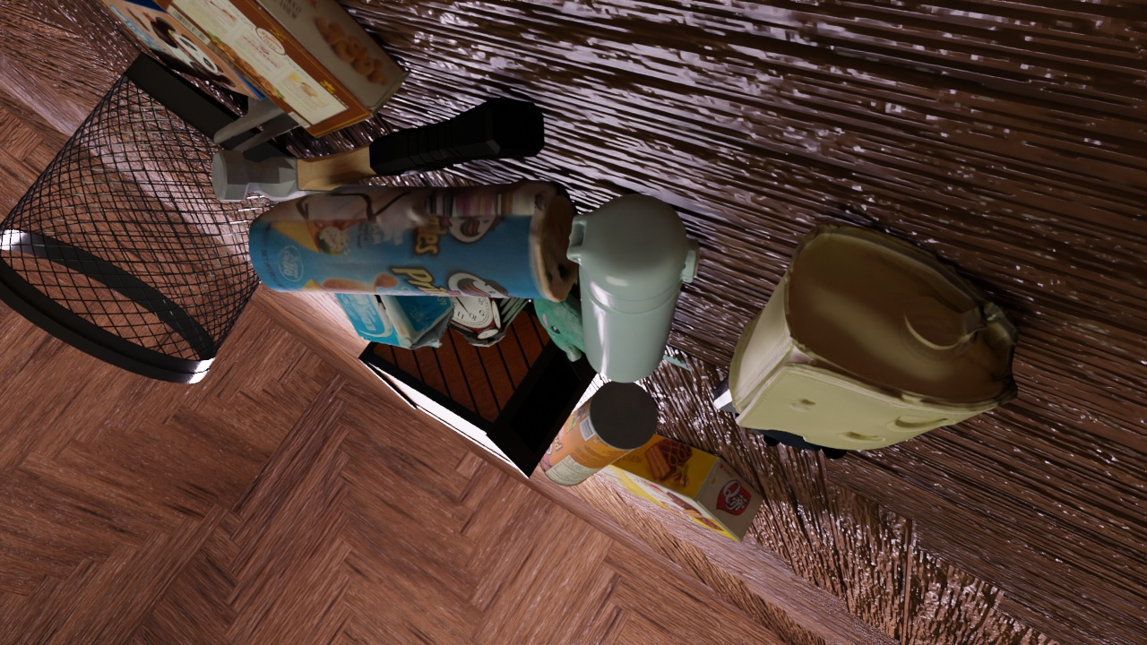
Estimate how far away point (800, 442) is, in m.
0.611
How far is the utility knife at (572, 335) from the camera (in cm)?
73.8
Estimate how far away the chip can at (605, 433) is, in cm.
94.1
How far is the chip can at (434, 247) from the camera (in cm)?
57.5
